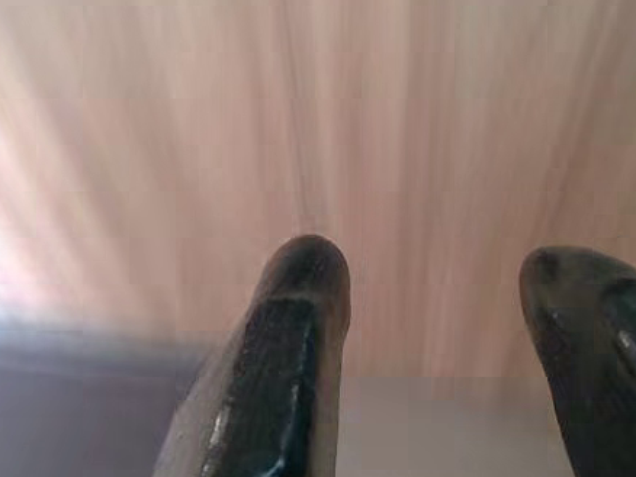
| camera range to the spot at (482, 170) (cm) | 57 |
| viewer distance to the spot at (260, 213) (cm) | 71 |
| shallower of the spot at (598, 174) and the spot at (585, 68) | spot at (585, 68) |
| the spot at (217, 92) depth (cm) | 58 |
